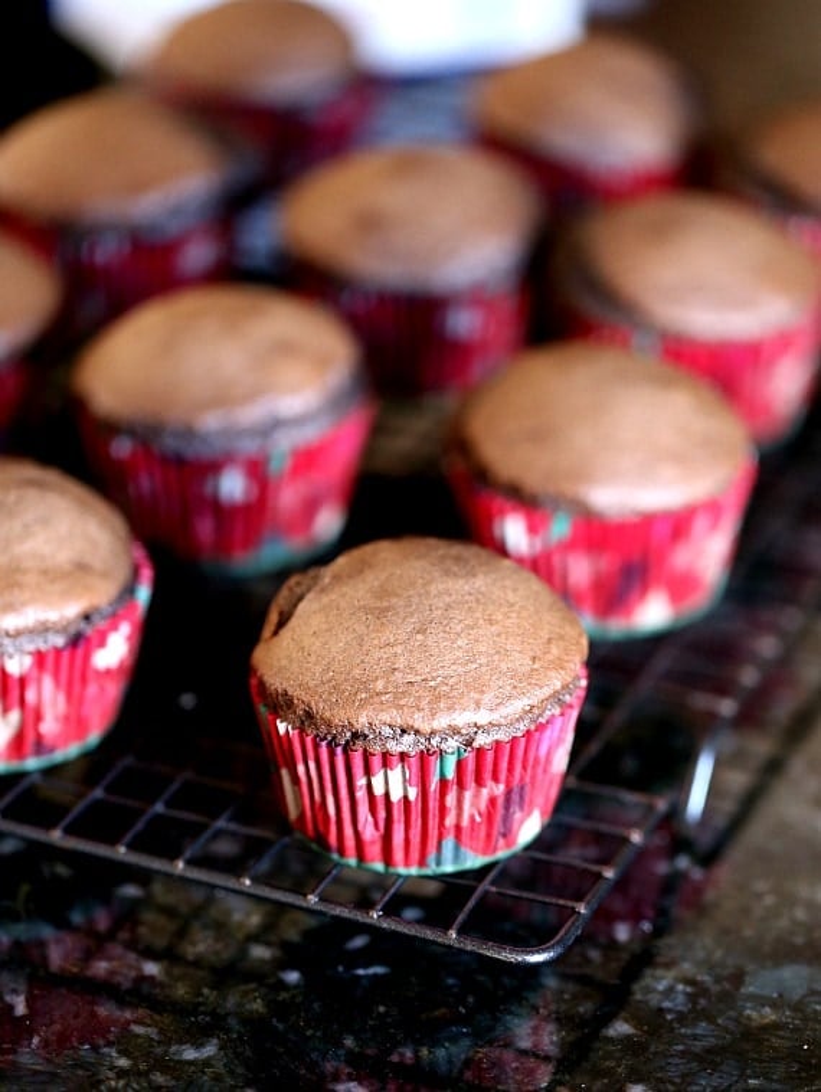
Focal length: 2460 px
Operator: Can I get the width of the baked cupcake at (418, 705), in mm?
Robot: 67 millimeters
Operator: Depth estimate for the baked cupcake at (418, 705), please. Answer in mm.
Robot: 477 millimeters.
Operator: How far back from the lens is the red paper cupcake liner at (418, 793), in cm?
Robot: 48.6 centimeters, roughly.
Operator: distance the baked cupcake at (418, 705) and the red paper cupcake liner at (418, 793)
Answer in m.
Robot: Straight line: 0.020 meters.
